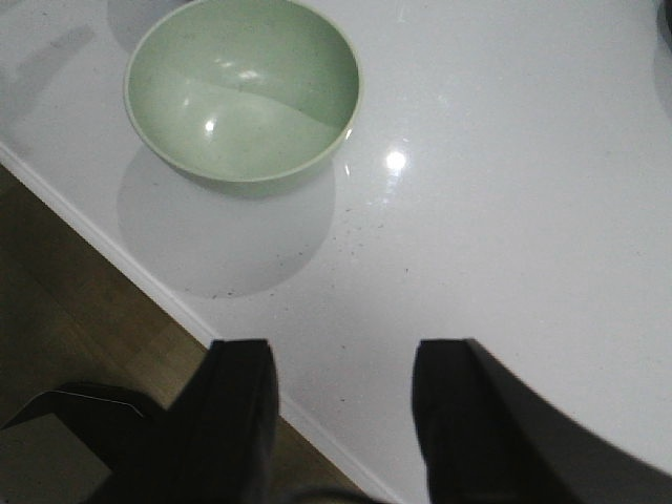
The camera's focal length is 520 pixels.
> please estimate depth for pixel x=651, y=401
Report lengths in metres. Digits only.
0.295
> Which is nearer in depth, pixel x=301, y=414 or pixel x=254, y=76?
pixel x=301, y=414
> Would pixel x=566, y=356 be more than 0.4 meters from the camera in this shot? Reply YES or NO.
NO
